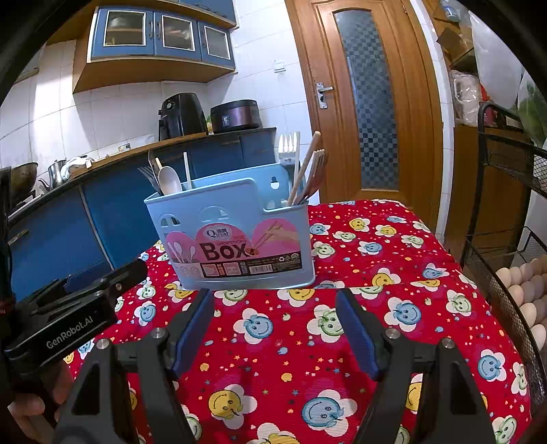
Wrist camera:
closer one? the spot at pixel (296, 86) / the spot at pixel (139, 281) Answer: The spot at pixel (139, 281).
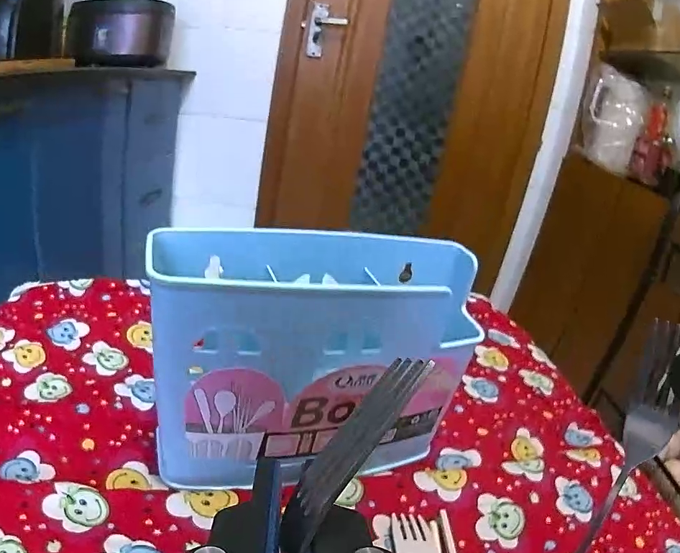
closer one? the spot at pixel (520, 221) / the spot at pixel (581, 417) Answer: The spot at pixel (581, 417).
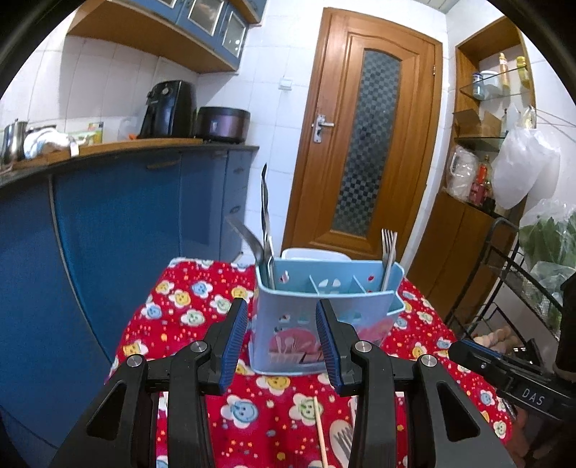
closer one? the spot at pixel (168, 115) / the spot at pixel (197, 393) Answer: The spot at pixel (197, 393).
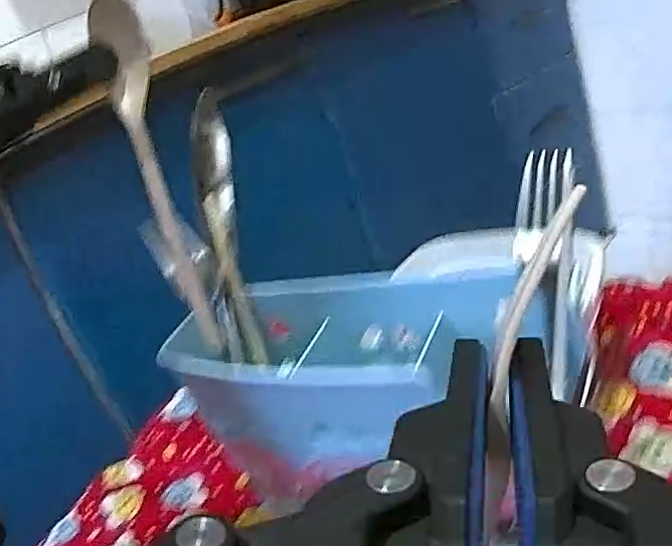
closer one? the spot at pixel (71, 119) / the spot at pixel (493, 49) Answer: The spot at pixel (71, 119).
